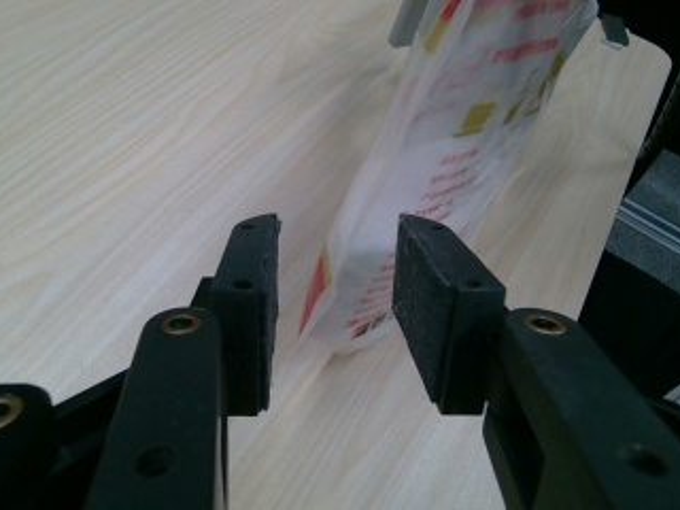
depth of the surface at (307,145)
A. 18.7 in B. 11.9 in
B
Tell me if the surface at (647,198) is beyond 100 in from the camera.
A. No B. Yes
A
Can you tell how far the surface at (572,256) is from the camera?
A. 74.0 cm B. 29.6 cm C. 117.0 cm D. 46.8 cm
B
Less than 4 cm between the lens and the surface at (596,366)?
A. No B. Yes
A
